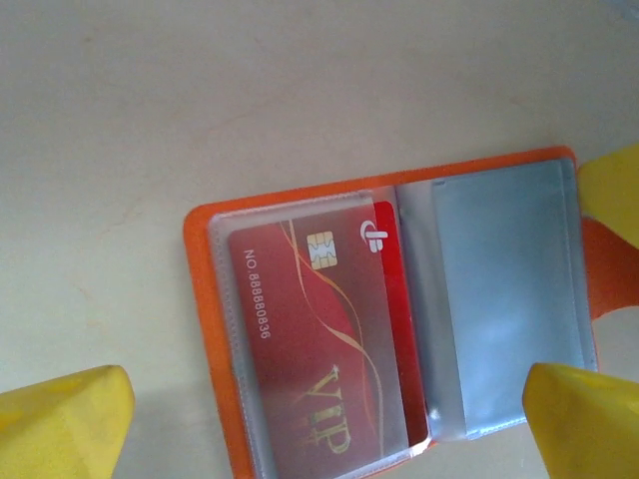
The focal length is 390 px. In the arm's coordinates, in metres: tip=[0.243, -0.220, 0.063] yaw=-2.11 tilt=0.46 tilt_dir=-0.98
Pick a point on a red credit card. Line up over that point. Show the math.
Red credit card: pixel (318, 306)
Spot straight below the gripper: (306, 346)
Offset right in the picture ≈ 0.004 m
Offset up in the picture ≈ 0.012 m
Picture right, in the arm's axes = (cos(yaw), sin(yaw)) = (cos(-2.11), sin(-2.11)) = (-0.513, -0.858)
Picture up, in the arm's axes = (-sin(yaw), cos(yaw)) = (0.858, -0.513)
Move = offset right × picture right + offset up × picture up = 0.004 × (-0.513, -0.858) + 0.012 × (0.858, -0.513) = (0.008, -0.010) m
Goal = tip + move = (0.243, -0.220) + (0.008, -0.010) = (0.251, -0.230) m
Length of the move = √(0.008² + (-0.010)²) = 0.013 m
Lined up before moving (within 0.02 m)? 0.013 < 0.02, so yes
